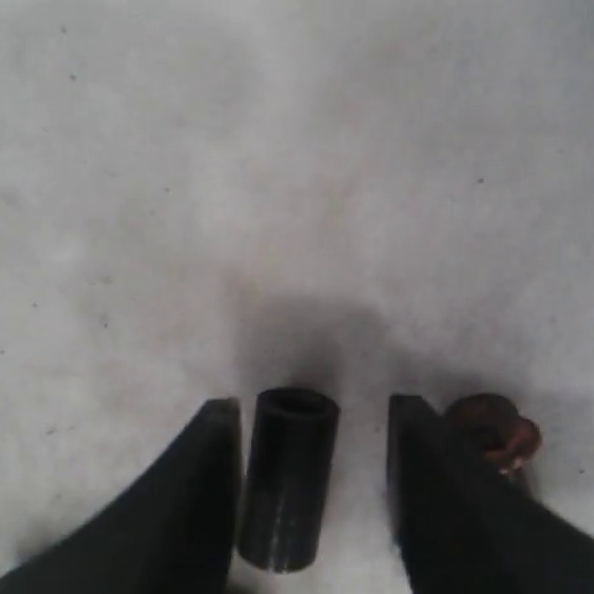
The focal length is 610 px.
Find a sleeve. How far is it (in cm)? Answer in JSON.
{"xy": [287, 480], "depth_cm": 12.4}
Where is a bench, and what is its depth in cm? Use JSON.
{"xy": [405, 185], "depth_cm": 13.7}
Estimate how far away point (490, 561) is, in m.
0.066
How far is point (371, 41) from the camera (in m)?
0.136
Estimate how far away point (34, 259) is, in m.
0.151
